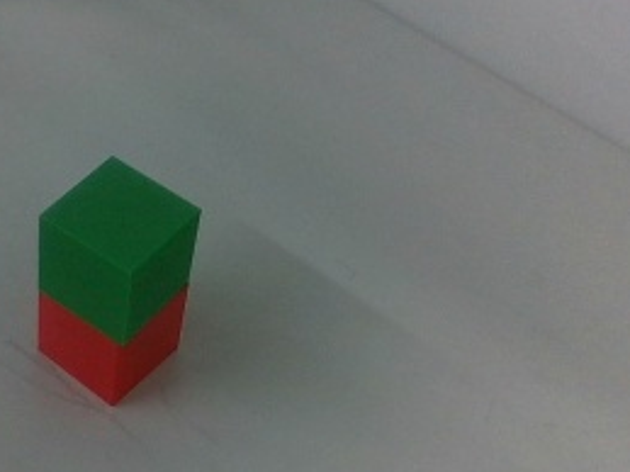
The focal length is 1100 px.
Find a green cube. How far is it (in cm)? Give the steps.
Pixel: (120, 225)
Edge pixels: (53, 203), (179, 290)
Size in pixels = √((179 - 53)² + (290 - 203)²) = 153 px
Actual size ≈ 7.1 cm
Distance = focal length × actual size / size in pixels = 1100 × 7.1 / 153 = 51.0 cm
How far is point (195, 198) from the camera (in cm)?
61.4
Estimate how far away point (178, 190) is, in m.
0.62
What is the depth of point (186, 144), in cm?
63.7
